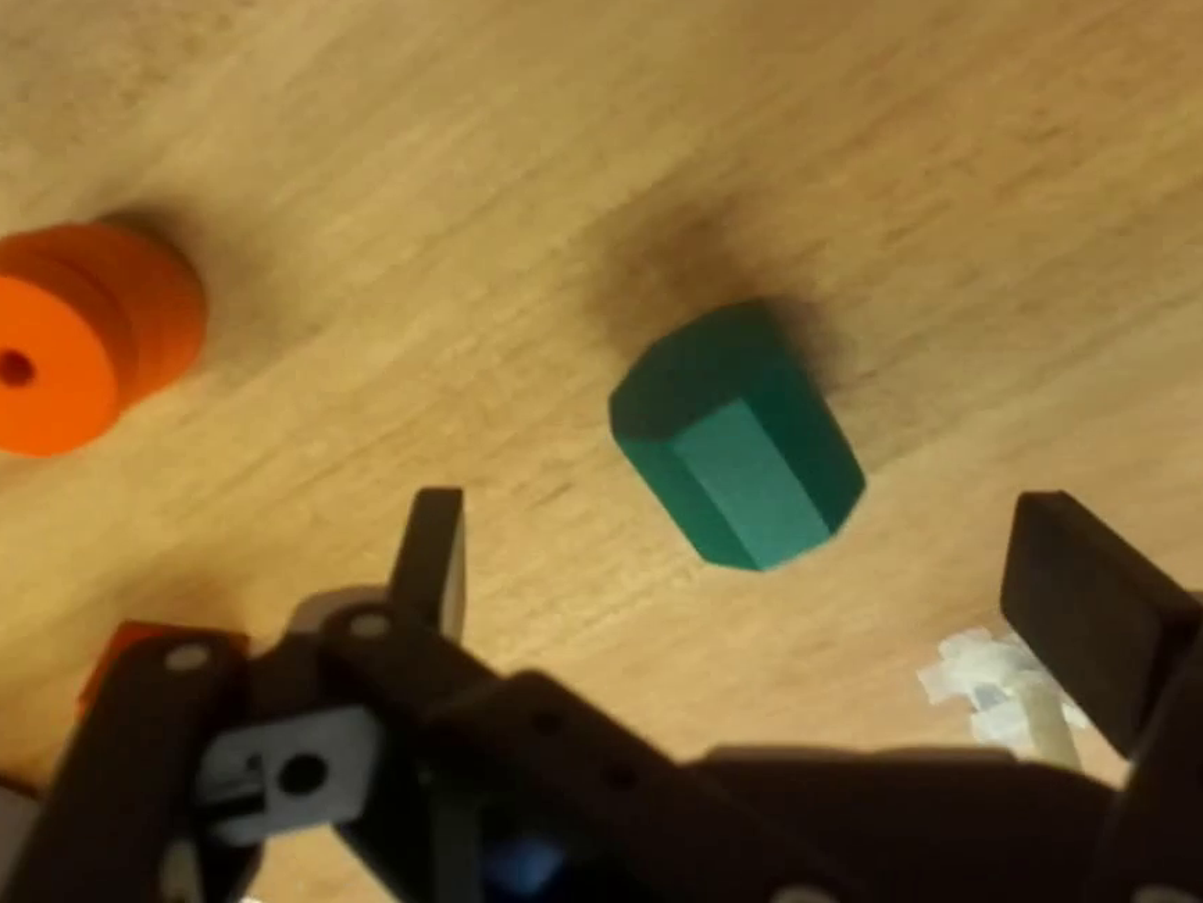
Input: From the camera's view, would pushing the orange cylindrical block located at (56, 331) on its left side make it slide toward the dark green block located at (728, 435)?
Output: Yes
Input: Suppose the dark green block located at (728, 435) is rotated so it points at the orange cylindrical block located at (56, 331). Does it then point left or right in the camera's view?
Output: Left
